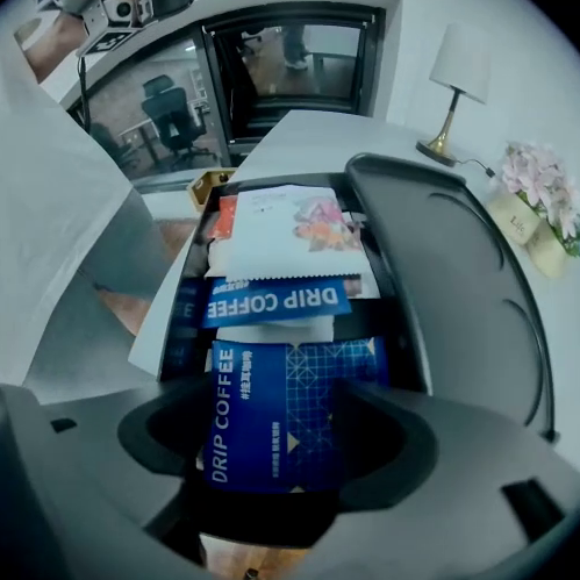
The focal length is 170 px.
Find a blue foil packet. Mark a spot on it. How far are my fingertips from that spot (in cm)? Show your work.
Where the fingertips would meet: pixel (258, 373), depth ~ 10.7 cm
Blue foil packet: pixel (248, 301), depth ~ 11.3 cm
Forward = object depth - fingertip depth = 11.3 - 10.7 = 0.6 cm
Right of the fingertips ~ -0.7 cm
Down from the fingertips ~ -4.6 cm
Total distance = sqrt(forward**2 + right**2 + down**2) = sqrt(0.6**2 + (-0.7)**2 + (-4.6)**2) = 4.7 cm
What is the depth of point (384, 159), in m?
0.110
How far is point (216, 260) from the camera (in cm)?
12.5
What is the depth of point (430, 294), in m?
0.066
